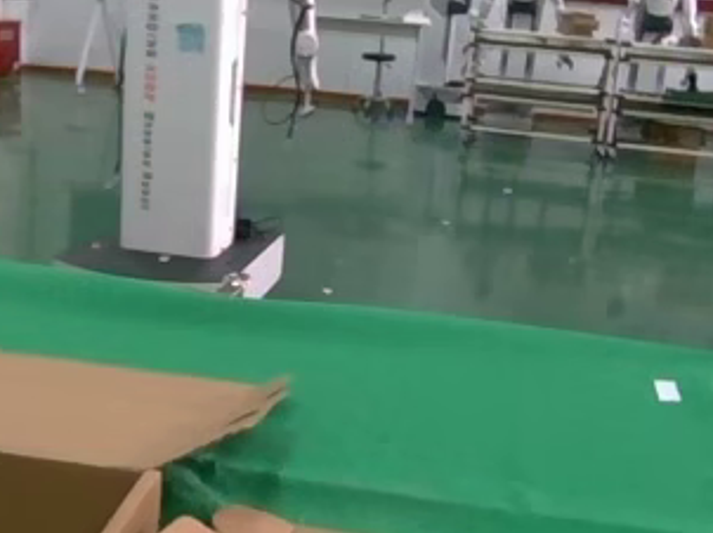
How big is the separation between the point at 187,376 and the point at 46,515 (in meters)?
0.22

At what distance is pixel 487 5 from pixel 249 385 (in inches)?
225.23

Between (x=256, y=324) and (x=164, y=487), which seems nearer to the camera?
(x=164, y=487)

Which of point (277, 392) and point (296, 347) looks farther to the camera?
point (296, 347)

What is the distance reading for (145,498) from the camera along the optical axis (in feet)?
1.40

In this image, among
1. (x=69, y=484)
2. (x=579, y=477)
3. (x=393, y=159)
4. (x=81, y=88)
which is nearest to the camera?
(x=69, y=484)

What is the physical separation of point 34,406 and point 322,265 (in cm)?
304.1

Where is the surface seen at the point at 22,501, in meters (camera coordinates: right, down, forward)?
(-0.168, 0.118, 0.462)

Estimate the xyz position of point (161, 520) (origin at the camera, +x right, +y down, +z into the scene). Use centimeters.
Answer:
(-10.1, 13.1, 47.9)

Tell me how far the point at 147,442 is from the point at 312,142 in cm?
526.0

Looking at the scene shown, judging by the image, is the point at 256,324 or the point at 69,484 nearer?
the point at 69,484

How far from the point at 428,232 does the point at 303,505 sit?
11.982ft

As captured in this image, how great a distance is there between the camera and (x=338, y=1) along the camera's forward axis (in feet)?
21.92

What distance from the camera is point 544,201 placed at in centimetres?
477.4

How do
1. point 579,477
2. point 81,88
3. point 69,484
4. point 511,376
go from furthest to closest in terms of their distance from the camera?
1. point 81,88
2. point 511,376
3. point 579,477
4. point 69,484

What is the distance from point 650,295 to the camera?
11.529 ft

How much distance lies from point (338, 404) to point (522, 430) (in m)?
0.13

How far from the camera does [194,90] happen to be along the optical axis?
2.51 metres

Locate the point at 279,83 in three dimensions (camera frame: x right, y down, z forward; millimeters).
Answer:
(-553, -1309, 6615)

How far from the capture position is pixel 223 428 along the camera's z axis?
0.52 m

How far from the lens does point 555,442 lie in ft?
2.02

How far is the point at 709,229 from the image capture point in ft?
14.59

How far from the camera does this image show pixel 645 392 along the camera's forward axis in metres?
0.70
